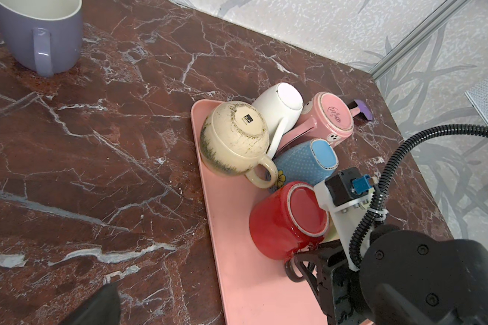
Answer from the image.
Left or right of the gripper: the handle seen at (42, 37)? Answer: The side of the gripper that the handle seen at (42, 37) is on is the left.
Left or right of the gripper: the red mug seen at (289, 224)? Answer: The side of the gripper that the red mug seen at (289, 224) is on is the right.
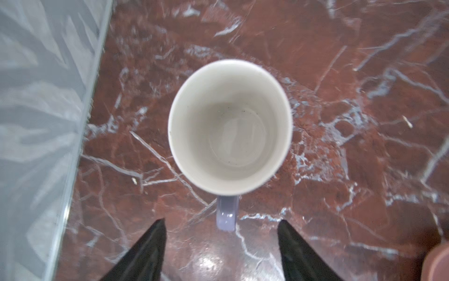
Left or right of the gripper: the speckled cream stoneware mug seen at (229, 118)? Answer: The side of the gripper that the speckled cream stoneware mug seen at (229, 118) is on is the right.
